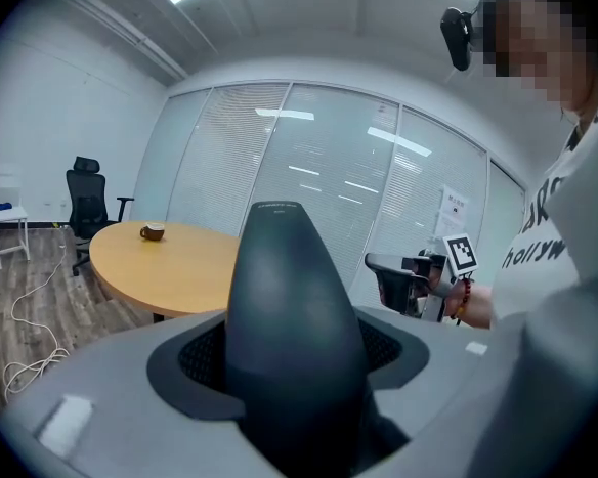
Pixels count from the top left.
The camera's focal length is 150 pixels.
**Give me the depth of the round wooden table @ (164, 270). Roughly is fine.**
about 41 cm

**What's the distance between the surface at (225, 218) and the surface at (236, 219)? Roughly is fine.**
about 12 cm

**So how far away from us is the surface at (420, 246) in this picture? Roughly is fine.**
about 109 cm

**I'd like the distance from the camera to the surface at (361, 178). Roughly is fine.**
about 115 cm

